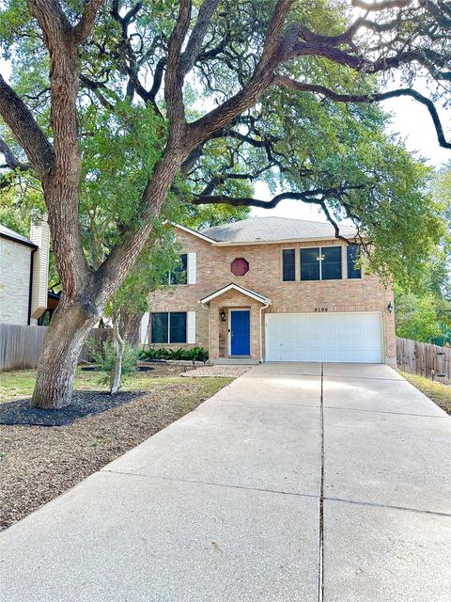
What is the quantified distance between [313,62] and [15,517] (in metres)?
10.5

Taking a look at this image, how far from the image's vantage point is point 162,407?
6965mm

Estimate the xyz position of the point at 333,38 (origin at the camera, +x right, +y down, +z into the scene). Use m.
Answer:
(2.21, -5.40, 8.01)

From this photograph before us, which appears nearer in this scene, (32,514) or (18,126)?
(32,514)

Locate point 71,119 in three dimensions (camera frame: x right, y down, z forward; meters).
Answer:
(-2.30, -2.70, 5.83)

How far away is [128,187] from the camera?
6.21 meters

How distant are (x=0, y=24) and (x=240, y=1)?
5.44m

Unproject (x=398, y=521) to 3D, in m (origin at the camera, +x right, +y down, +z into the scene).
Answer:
(1.32, 1.68, 2.97)

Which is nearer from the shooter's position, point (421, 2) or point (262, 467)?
point (262, 467)

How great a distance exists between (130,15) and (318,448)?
415 inches

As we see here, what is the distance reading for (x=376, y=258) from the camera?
11477mm

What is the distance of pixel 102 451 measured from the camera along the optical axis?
4555 millimetres

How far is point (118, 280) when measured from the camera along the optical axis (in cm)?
657

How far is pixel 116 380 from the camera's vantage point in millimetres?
8125

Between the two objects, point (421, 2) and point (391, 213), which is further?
point (391, 213)

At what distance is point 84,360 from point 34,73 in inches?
431

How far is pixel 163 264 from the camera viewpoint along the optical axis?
26.0ft

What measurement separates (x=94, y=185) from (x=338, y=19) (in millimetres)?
7451

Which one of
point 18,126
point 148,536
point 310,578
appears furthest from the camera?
point 18,126

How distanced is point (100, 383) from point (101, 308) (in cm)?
271

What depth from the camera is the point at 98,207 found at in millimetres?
6809

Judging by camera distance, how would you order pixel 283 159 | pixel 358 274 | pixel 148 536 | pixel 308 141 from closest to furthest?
pixel 148 536, pixel 308 141, pixel 283 159, pixel 358 274

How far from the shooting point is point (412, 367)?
51.6ft
